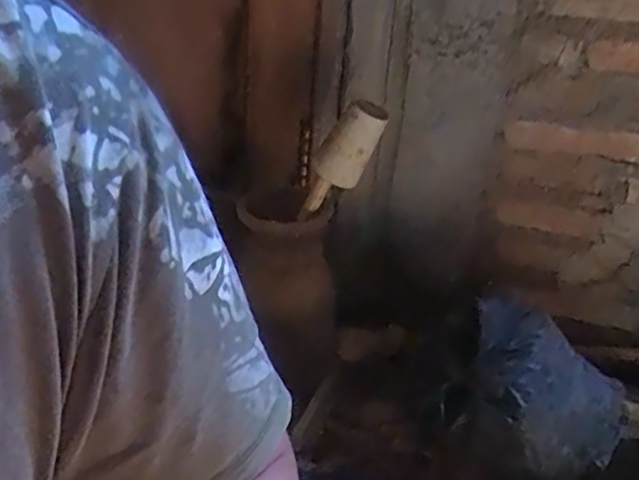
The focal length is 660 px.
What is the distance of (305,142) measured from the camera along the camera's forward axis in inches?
41.65

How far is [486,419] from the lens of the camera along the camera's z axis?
784mm

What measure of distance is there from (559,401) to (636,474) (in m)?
0.220

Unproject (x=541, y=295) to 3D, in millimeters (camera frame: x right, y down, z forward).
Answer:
(346, 86, 1027)

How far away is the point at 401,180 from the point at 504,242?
0.197 m

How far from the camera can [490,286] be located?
1.059 m

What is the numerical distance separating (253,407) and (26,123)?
171 mm

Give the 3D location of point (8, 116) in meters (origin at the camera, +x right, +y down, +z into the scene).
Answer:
(-0.095, -0.038, 0.201)

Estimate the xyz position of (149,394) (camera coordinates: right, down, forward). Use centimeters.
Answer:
(-7.0, 6.3, 27.2)

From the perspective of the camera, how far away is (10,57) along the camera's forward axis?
201 mm

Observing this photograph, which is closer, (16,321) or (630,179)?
(16,321)

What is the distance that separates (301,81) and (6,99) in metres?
0.860

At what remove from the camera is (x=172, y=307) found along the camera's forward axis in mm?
265

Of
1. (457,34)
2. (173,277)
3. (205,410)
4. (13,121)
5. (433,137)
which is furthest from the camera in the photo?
(433,137)

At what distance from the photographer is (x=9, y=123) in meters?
0.201

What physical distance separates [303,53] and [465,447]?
0.614 metres

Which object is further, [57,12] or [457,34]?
[457,34]

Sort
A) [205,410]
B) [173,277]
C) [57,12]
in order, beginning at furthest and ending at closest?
[205,410] → [173,277] → [57,12]

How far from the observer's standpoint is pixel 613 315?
978 millimetres

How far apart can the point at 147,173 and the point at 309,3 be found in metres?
0.810

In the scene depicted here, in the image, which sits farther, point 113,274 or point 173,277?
point 173,277

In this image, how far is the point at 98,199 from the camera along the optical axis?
0.741 feet

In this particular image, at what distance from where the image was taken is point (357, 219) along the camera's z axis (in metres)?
1.104
